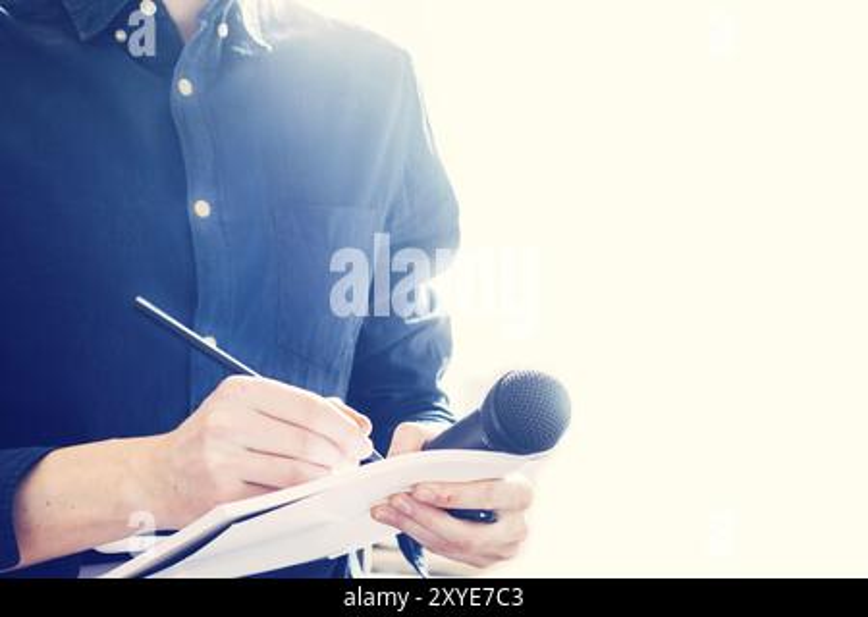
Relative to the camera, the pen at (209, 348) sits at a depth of 0.609 m.
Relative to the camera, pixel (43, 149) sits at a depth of 0.706 m.
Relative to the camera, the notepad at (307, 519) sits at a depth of 0.557 m.
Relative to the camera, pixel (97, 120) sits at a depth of 0.722 m.
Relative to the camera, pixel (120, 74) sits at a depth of 0.735 m.
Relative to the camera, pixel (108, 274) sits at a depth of 0.696 m.
